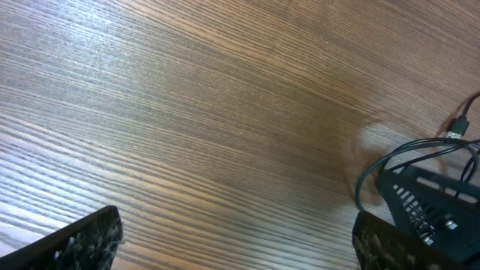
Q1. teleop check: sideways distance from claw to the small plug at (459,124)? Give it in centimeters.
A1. 25.4 to the right

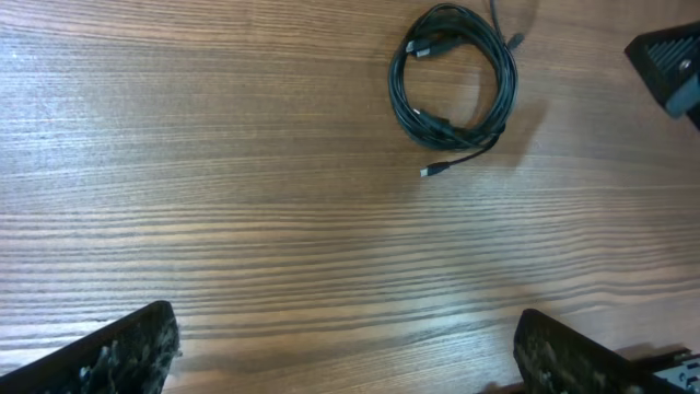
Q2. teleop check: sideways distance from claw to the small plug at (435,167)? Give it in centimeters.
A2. 8.1 to the right

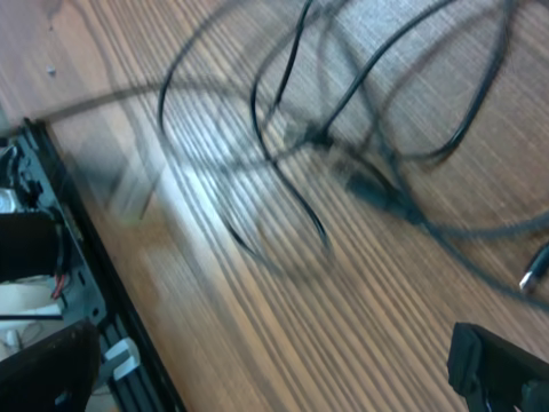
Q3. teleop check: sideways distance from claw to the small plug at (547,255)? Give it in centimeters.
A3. 13.2 to the right

